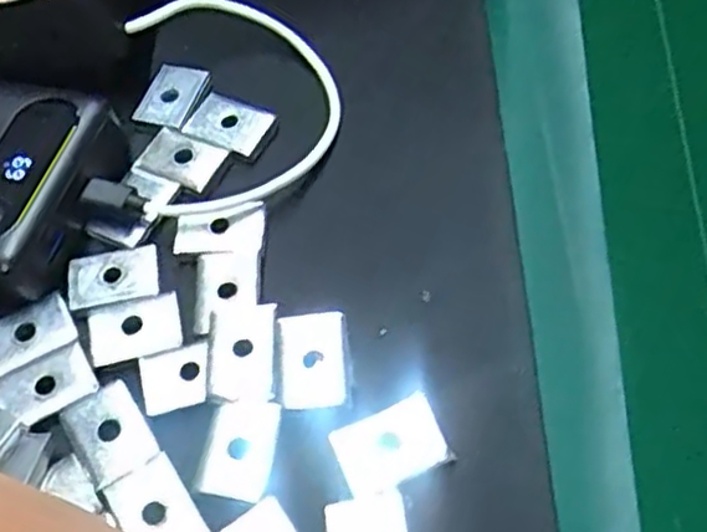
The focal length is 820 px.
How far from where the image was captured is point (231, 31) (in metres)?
0.32

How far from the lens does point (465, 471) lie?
217 millimetres

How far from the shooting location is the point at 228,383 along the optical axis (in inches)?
8.99

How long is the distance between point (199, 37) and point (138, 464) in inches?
6.66

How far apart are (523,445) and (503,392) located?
0.02m

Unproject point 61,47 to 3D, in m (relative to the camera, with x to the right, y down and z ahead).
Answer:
(-0.104, -0.077, 0.291)

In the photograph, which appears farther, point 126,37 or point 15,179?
point 126,37

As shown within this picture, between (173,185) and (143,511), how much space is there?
0.11 m

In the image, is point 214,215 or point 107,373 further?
point 214,215

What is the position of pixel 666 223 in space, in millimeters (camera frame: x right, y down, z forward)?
(174, -24, 460)

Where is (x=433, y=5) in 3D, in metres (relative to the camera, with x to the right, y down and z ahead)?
(0.030, -0.098, 0.314)

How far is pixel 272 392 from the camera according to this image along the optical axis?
0.23 metres

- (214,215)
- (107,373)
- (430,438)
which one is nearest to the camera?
(430,438)

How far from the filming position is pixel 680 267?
0.49 metres

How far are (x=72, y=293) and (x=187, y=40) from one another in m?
0.11

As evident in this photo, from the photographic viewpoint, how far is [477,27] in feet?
0.99

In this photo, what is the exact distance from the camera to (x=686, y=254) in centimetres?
47.9

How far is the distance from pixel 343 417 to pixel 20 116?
14.6cm

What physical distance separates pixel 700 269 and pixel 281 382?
332 millimetres

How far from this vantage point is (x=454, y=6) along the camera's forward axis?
0.31 m

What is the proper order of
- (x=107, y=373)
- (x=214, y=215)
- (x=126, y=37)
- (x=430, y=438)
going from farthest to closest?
(x=126, y=37)
(x=214, y=215)
(x=107, y=373)
(x=430, y=438)

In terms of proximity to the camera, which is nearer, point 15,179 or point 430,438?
point 430,438

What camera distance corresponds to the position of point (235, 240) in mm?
262
